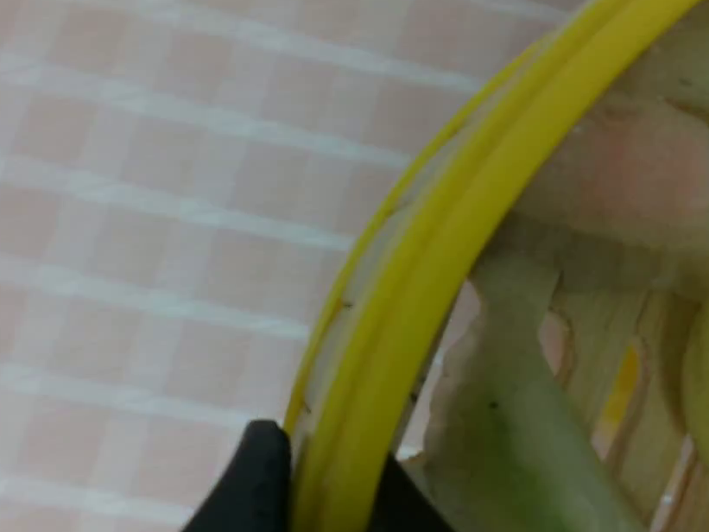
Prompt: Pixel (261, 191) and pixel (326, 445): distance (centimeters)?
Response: ~24.0cm

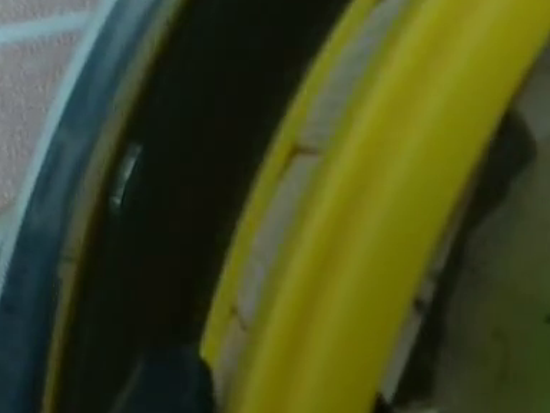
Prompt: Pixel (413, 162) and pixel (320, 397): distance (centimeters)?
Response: ~1.6cm

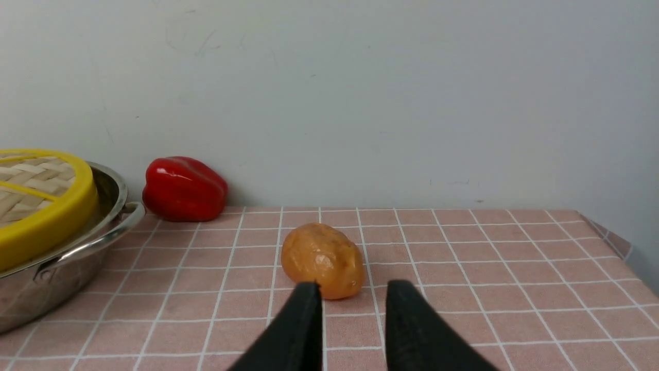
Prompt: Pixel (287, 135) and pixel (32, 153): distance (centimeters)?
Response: ~27.3cm

